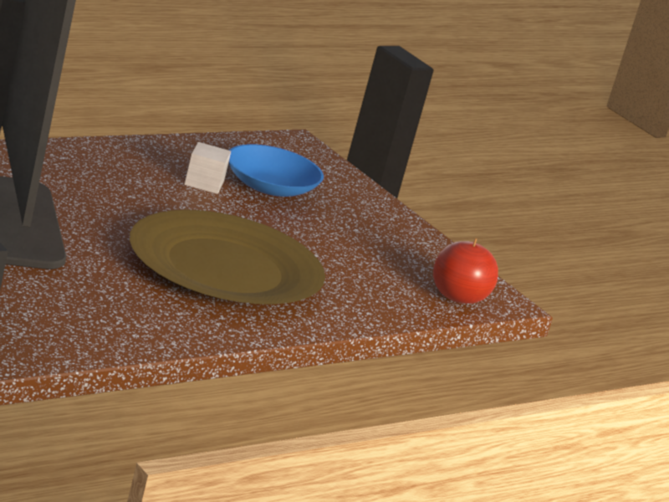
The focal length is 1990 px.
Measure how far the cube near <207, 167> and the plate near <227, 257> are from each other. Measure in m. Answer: approx. 0.20 meters
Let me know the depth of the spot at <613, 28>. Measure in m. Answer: approx. 6.26 meters
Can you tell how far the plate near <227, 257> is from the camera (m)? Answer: approx. 2.37 meters
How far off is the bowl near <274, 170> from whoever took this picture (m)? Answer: approx. 2.65 meters
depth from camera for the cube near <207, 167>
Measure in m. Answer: approx. 2.54 meters
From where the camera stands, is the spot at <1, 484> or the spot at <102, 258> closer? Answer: the spot at <102, 258>
